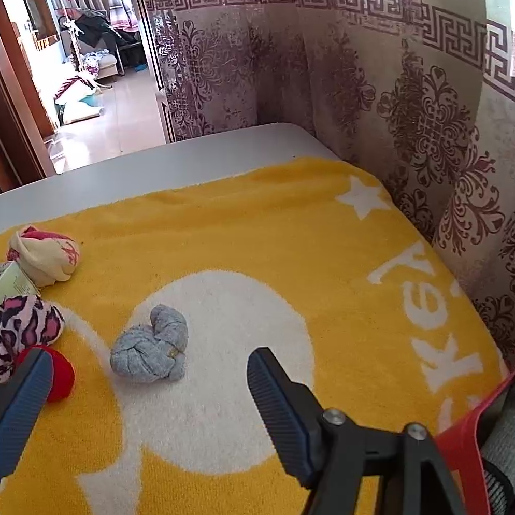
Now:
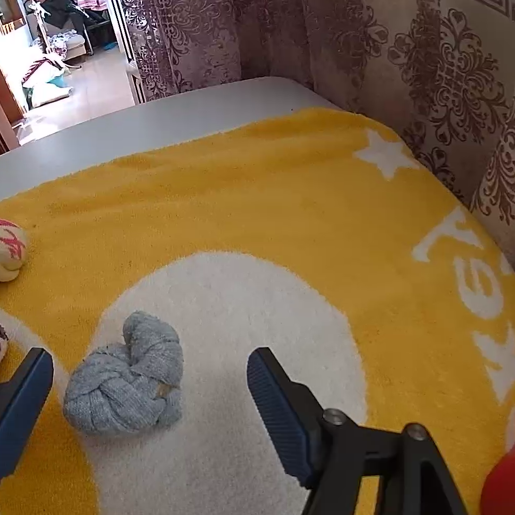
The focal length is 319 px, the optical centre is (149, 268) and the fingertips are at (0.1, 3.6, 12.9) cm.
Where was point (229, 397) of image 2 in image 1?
[217, 363]
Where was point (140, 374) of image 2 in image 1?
[160, 339]
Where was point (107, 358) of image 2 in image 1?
[139, 330]
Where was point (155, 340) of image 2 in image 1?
[171, 320]
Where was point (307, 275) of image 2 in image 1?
[280, 289]
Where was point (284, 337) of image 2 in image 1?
[258, 329]
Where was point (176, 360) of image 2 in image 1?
[183, 334]
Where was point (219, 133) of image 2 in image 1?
[231, 177]
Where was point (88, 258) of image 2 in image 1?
[125, 269]
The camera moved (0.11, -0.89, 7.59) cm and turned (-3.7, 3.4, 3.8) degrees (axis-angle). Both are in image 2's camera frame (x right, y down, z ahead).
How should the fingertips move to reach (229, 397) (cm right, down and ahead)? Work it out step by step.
In image 1: (217, 363)
Lens distortion: large, but it mostly cancels out here
Corrected for the turn = (217, 363) rotated by (3.7, -3.4, -3.8) degrees = (202, 336)
Shift in y = 336 − 397 = -61 px
Pixels from centre = 336 − 268 = 68 px
Depth = (focal length × move down − pixels from centre × move ahead) ÷ shift = (319 × (-0.89) − 68 × 7.59) ÷ (-61) = (-283.91 − 516.12) ÷ (-61) = -800.03 ÷ (-61) = 13.1 cm
Right of the camera ≈ 3.6 cm
Down from the camera ≈ 5.8 cm
Offset = (right, down, depth) − fingertips = (3.6, 5.8, 13.1) − (0.1, 3.6, 12.9) = (3.5, 2.2, 0.2) cm
Between the fingers? no
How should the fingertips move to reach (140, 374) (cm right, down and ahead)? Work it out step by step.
In image 1: (160, 339)
Lens distortion: small
Corrected for the turn = (160, 339) rotated by (3.7, -3.4, -3.8) degrees = (145, 317)
Shift in y = 317 − 374 = -57 px
Pixels from centre = 317 − 268 = 49 px
Depth = (focal length × move down − pixels from centre × move ahead) ÷ shift = (319 × (-0.89) − 49 × 7.59) ÷ (-57) = (-283.91 − 371.91) ÷ (-57) = -655.82 ÷ (-57) = 11.5 cm
Right of the camera ≈ -0.3 cm
Down from the camera ≈ 4.0 cm
Offset = (right, down, depth) − fingertips = (-0.3, 4.0, 11.5) − (0.1, 3.6, 12.9) = (-0.4, 0.4, -1.4) cm
Between the fingers? yes
